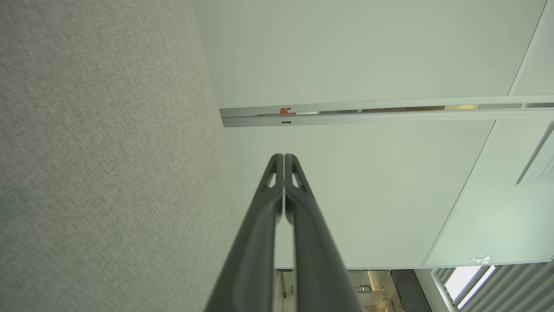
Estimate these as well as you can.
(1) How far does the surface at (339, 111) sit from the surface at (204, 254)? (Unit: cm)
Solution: 60.4
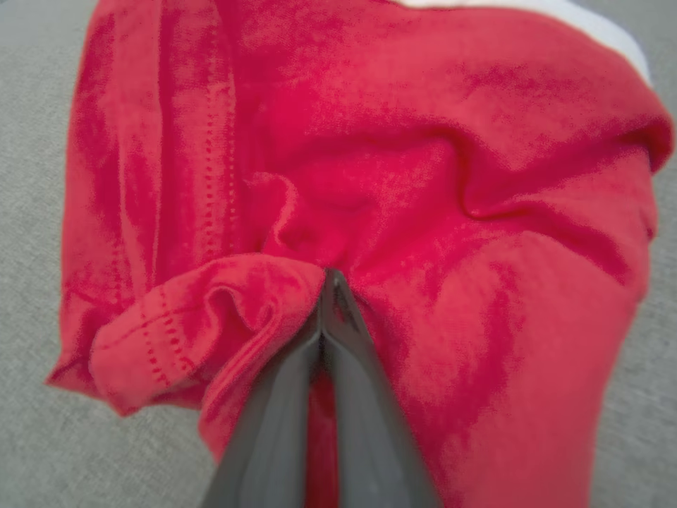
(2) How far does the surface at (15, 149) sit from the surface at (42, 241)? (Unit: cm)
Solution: 8.2
